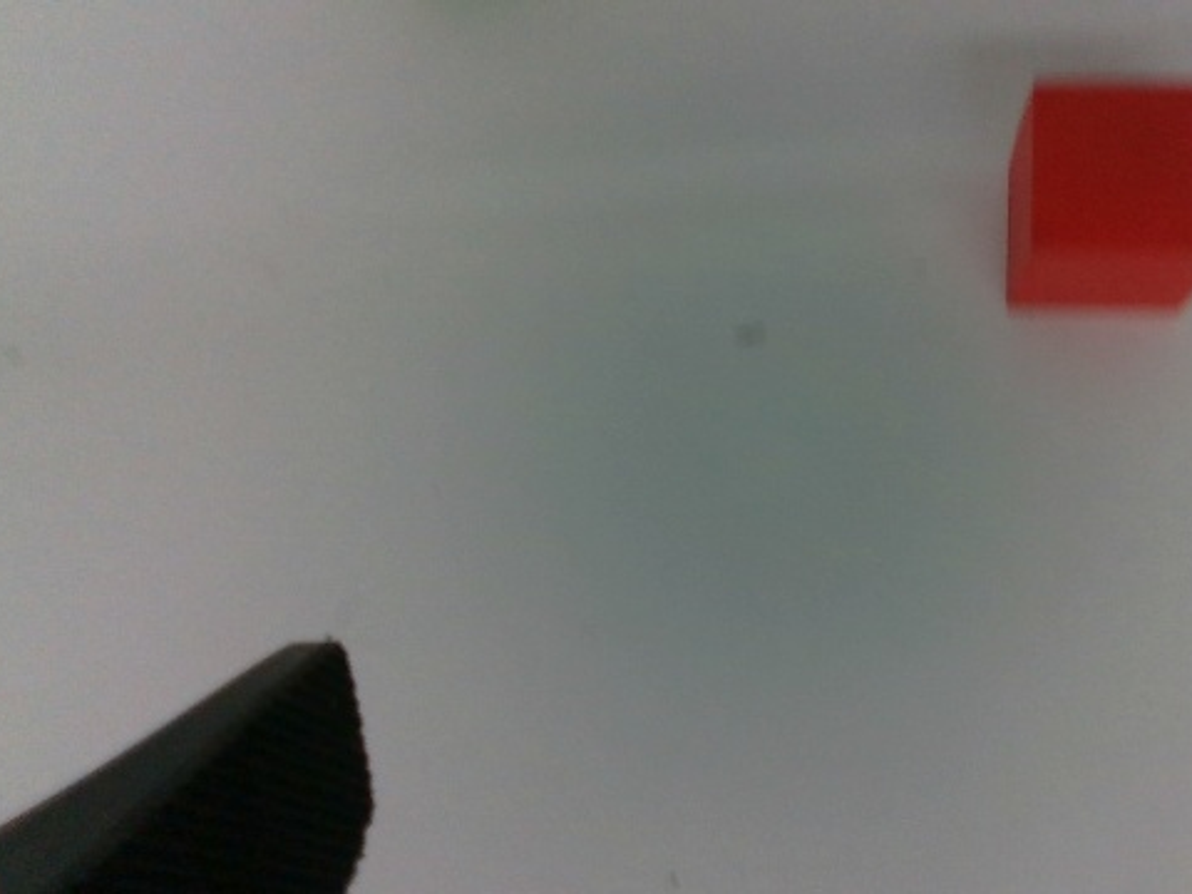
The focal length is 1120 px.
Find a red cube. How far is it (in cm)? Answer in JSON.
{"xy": [1116, 194], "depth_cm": 28.1}
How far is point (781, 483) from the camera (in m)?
0.334
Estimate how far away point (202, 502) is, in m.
0.349
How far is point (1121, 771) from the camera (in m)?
0.314
